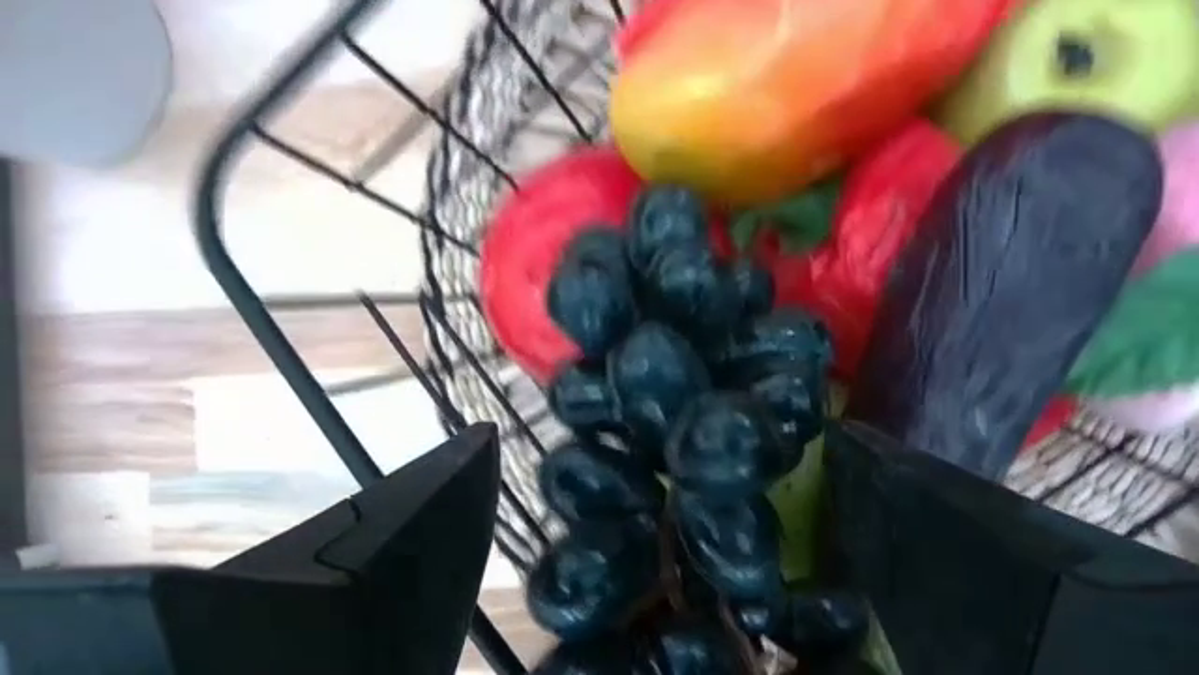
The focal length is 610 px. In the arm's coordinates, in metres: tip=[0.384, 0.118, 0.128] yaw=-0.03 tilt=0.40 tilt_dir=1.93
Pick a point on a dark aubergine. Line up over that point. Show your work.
Dark aubergine: pixel (1014, 265)
Going straight down, the gripper lands at: (686, 396)
Gap right in the image ≈ 0.061 m
Gap up in the image ≈ 0.033 m
Image right, in the arm's axes = (cos(yaw), sin(yaw)) = (cos(-0.03), sin(-0.03)) = (1.000, -0.030)
Image up, in the arm's axes = (-sin(yaw), cos(yaw)) = (0.030, 1.000)
Move = gap right × image right + gap up × image up = 0.061 × (1.000, -0.030) + 0.033 × (0.030, 1.000) = (0.062, 0.031) m
Goal = tip + move = (0.384, 0.118) + (0.062, 0.031) = (0.446, 0.149) m
Distance to move = √(0.062² + 0.031²) = 0.069 m
Lined up before the move (within 0.02 m)? 0.069 ≥ 0.02, so no
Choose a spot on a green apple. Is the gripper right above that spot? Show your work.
Green apple: pixel (1080, 55)
Going straight down, the gripper lands at: (686, 396)
Gap right in the image ≈ 0.090 m
Gap up in the image ≈ 0.082 m
Image right, in the arm's axes = (cos(yaw), sin(yaw)) = (cos(-0.03), sin(-0.03)) = (1.000, -0.030)
Image up, in the arm's axes = (-sin(yaw), cos(yaw)) = (0.030, 1.000)
Move = gap right × image right + gap up × image up = 0.090 × (1.000, -0.030) + 0.082 × (0.030, 1.000) = (0.092, 0.079) m
Goal = tip + move = (0.384, 0.118) + (0.092, 0.079) = (0.476, 0.197) m
Distance to move = √(0.092² + 0.079²) = 0.121 m
Lined up (within 0.02 m)? 0.121 ≥ 0.02, so no
